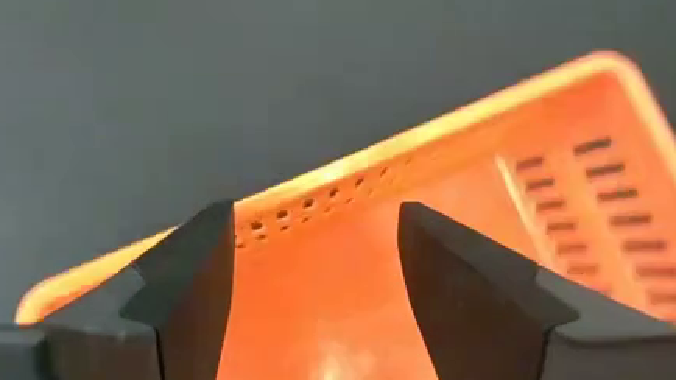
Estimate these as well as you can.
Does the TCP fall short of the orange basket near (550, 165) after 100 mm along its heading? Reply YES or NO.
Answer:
NO.
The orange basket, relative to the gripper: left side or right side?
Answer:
right
